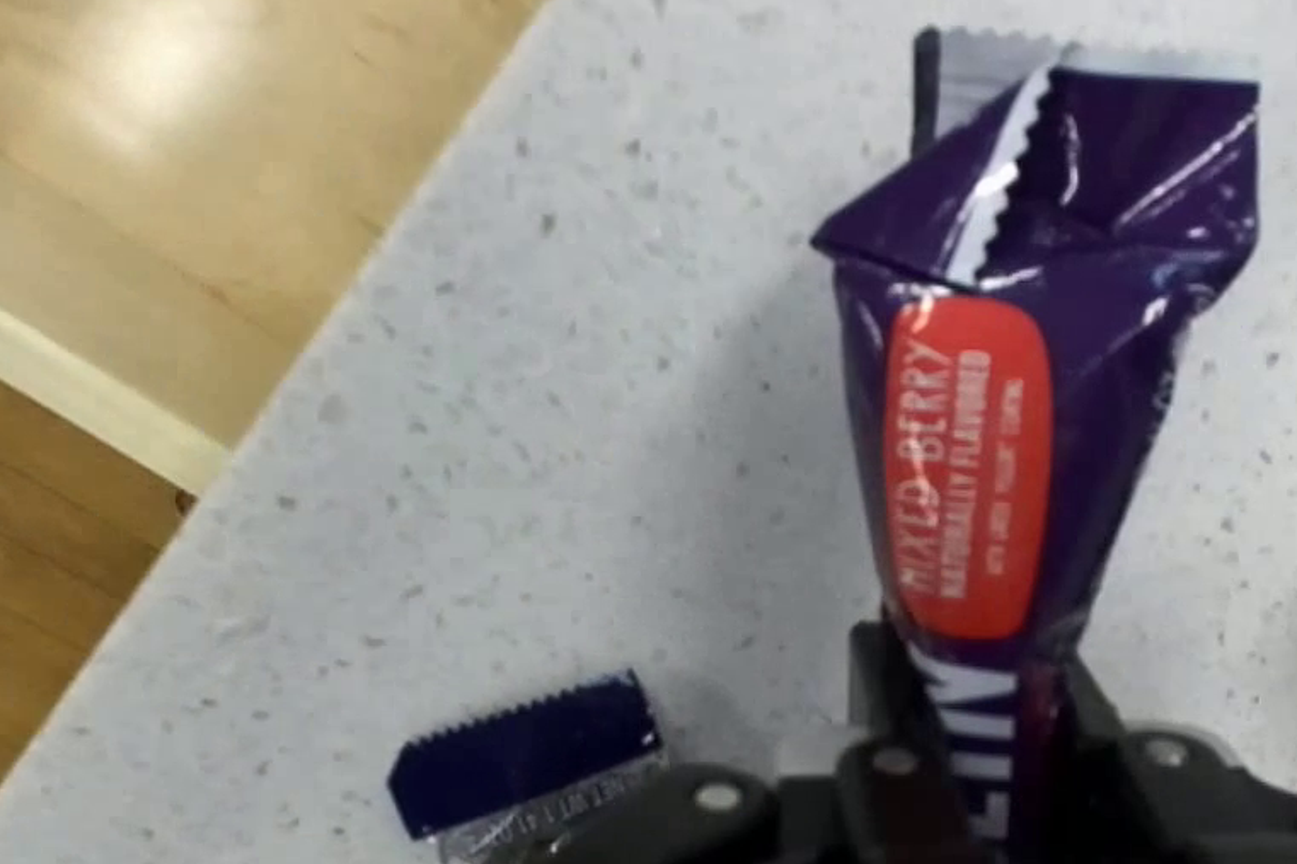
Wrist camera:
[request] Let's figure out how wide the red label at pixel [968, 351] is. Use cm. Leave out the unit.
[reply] 1.7
